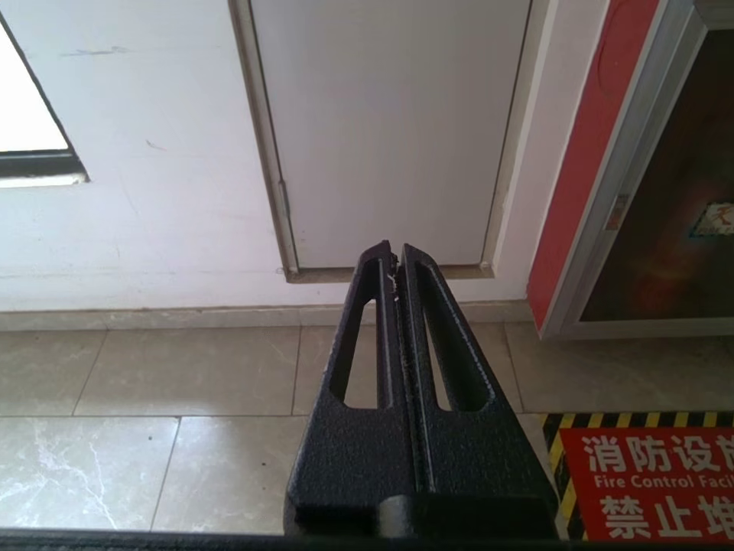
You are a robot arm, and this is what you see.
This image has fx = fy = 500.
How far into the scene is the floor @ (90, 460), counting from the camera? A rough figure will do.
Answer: 122 cm
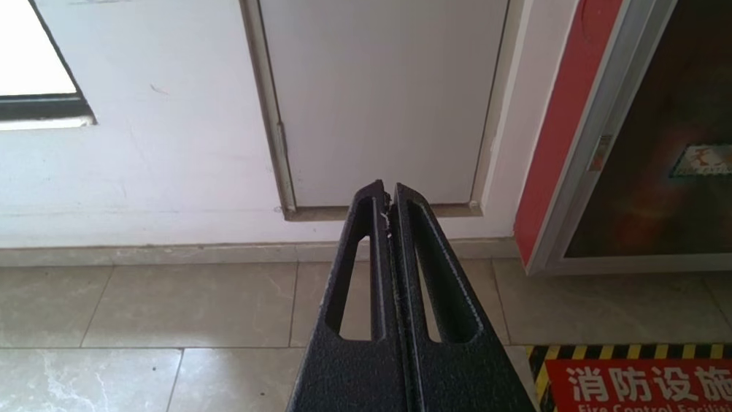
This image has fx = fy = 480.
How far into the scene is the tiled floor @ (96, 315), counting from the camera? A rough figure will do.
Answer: 135 cm
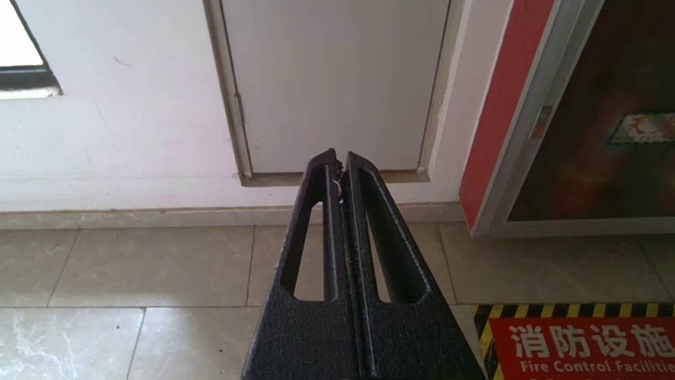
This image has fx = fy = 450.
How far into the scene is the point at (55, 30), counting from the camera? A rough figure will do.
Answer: 95 cm
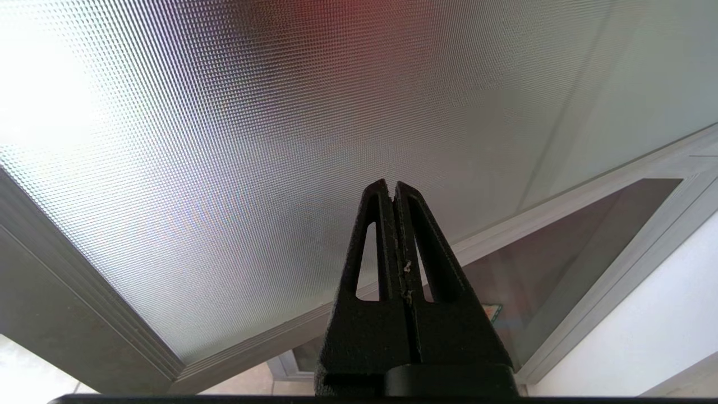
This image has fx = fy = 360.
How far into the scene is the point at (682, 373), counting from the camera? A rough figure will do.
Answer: 51 cm
